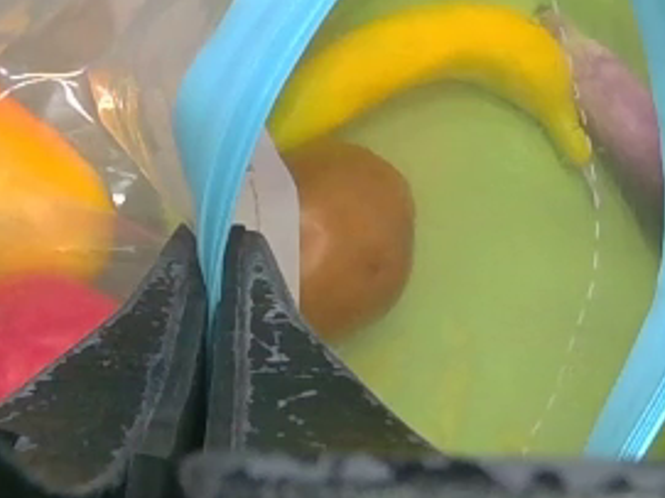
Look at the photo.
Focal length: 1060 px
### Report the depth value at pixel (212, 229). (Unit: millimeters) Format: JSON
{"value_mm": 127}

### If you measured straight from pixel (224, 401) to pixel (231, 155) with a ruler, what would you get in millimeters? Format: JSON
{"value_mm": 42}

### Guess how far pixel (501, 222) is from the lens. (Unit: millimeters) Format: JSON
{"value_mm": 452}

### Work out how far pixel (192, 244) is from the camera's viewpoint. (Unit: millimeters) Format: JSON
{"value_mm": 131}

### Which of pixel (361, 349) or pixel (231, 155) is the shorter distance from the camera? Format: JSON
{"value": "pixel (231, 155)"}

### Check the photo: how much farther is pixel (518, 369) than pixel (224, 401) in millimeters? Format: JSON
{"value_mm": 348}

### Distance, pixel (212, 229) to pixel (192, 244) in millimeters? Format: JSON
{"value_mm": 6}

